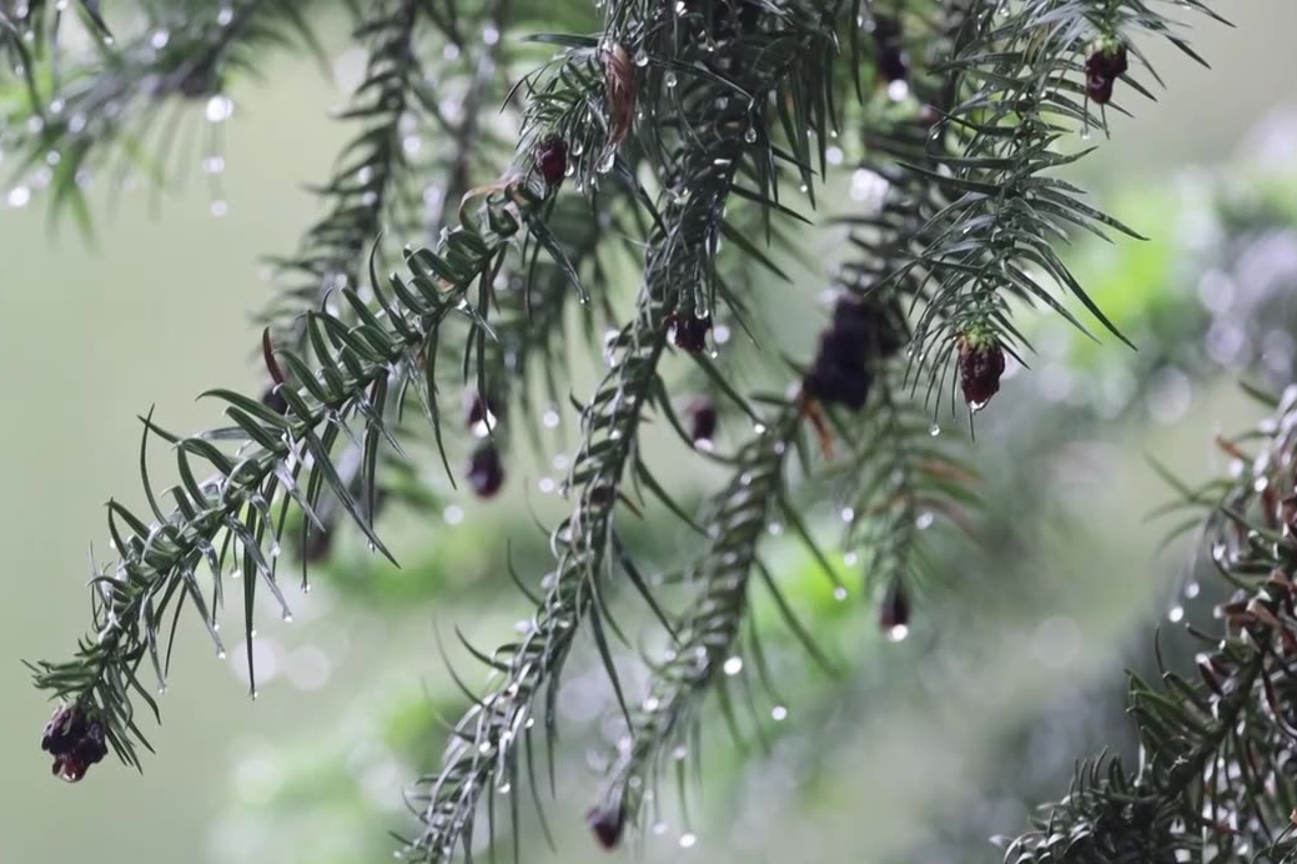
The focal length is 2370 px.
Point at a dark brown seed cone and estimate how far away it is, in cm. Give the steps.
Position in the image: (844, 356)
Edges: (834, 403), (856, 296)
Apparent span = √((856 − 834)² + (403 − 296)²) = 109 px
Real span ≈ 2.2 cm
Depth = focal length × real span / apparent span = 2370 × 2.2 / 109 = 47.8 cm
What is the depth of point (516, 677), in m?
0.417
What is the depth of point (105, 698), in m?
0.370
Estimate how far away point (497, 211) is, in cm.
39.2
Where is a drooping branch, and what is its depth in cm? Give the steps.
Position in the image: (276, 465)
Edges: (66, 706), (526, 179)
Apparent span = √((526 − 66)² + (706 − 179)²) = 700 px
Real span ≈ 11.2 cm
Depth = focal length × real span / apparent span = 2370 × 11.2 / 700 = 37.9 cm
